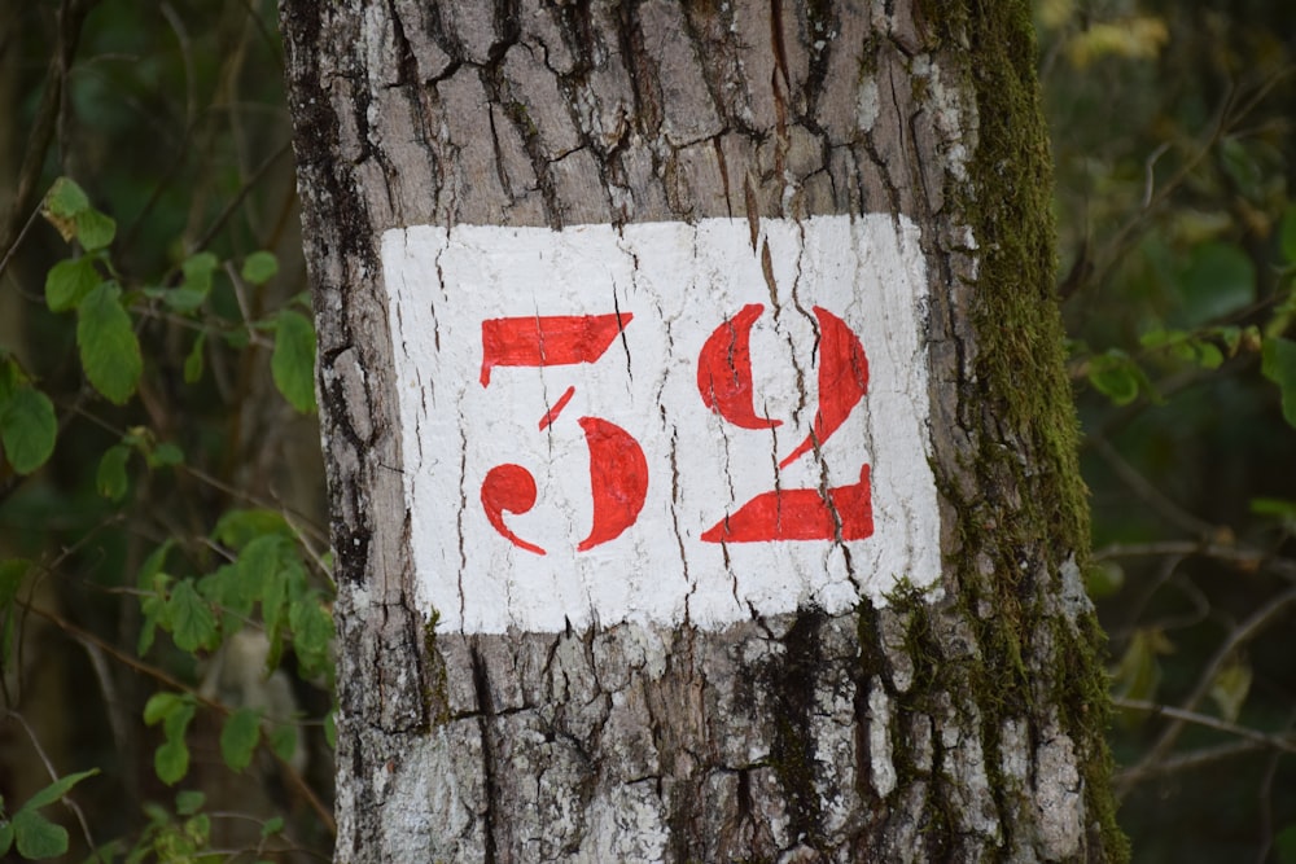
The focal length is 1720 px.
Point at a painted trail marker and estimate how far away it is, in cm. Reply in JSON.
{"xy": [662, 420], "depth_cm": 62.8}
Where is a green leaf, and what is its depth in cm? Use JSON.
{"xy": [109, 343], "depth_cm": 82.3}
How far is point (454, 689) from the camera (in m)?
0.65
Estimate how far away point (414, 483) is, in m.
0.65
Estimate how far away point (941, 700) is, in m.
0.65
